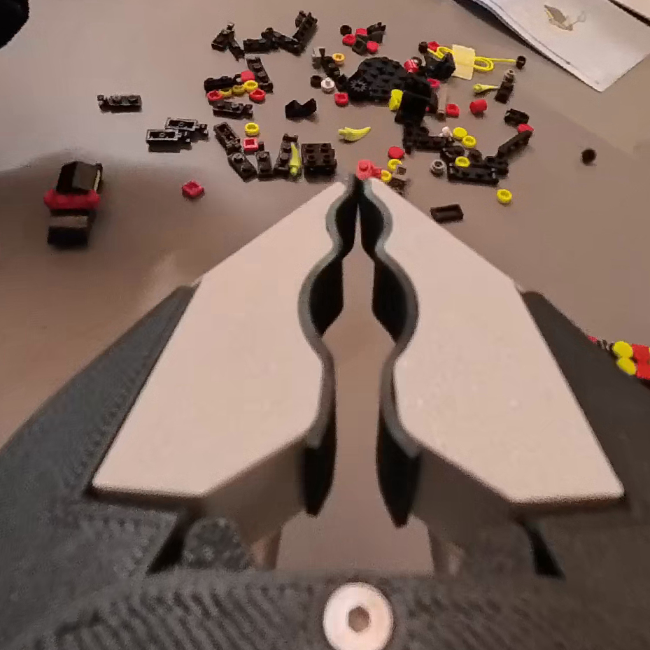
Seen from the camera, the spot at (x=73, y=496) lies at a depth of 7.0 centimeters.
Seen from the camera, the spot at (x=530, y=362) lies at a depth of 8.1 centimeters.
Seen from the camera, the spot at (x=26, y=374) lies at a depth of 23.5 centimeters.
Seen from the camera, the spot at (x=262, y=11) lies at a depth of 35.3 centimeters.
